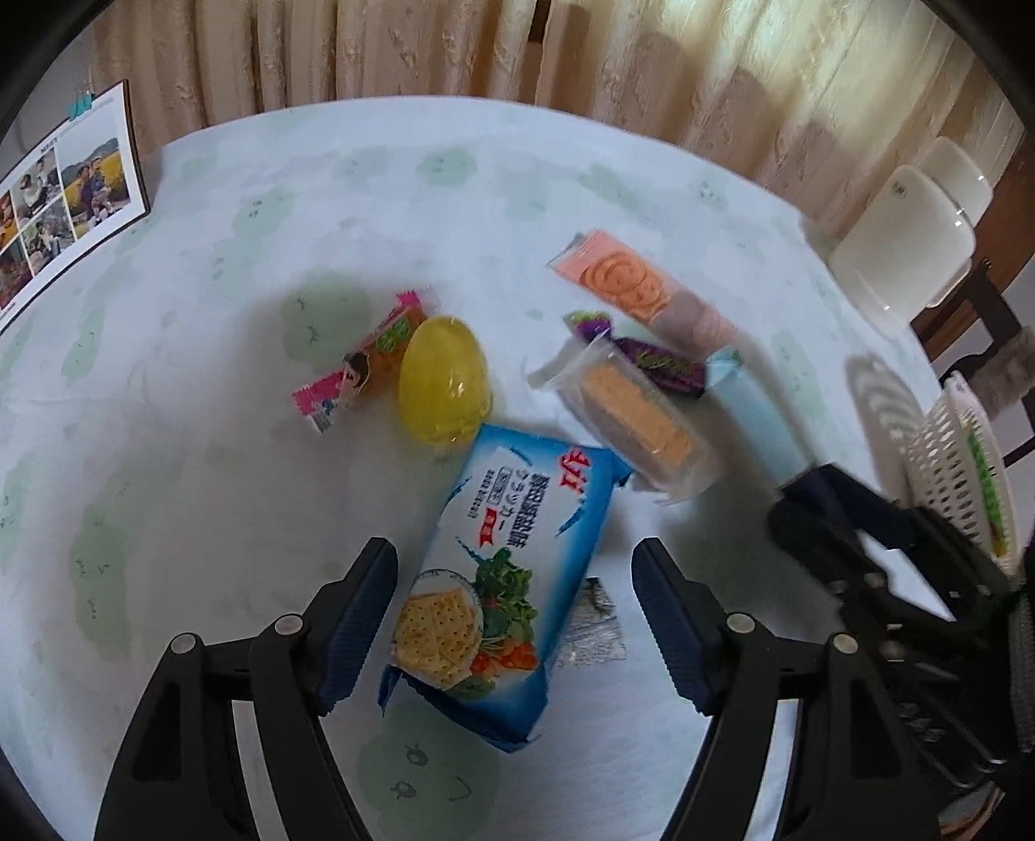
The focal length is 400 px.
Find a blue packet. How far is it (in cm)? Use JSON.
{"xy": [479, 626], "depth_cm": 9.3}
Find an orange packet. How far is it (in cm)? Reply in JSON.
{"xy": [601, 264], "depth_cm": 19.7}
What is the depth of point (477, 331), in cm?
17.1
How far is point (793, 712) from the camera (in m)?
0.115
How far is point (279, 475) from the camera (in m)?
0.128
